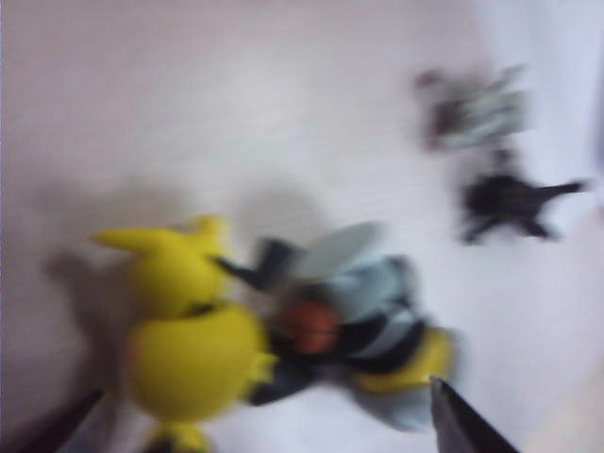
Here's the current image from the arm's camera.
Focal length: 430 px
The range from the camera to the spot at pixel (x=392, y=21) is 16.7 centimeters.
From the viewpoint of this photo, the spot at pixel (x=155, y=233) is 9.5 centimeters away.
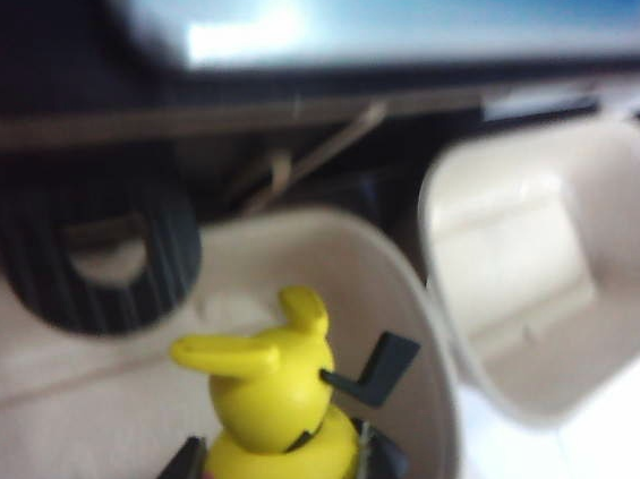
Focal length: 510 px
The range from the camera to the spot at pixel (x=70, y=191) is 9.3 centimeters.
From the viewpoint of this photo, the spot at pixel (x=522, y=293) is 25.6 centimeters away.
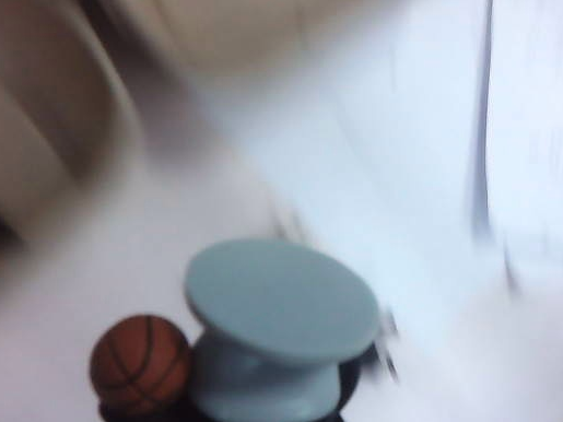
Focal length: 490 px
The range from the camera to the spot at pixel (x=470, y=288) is 26.9 centimeters.
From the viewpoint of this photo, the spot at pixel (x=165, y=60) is 22.2 centimeters away.
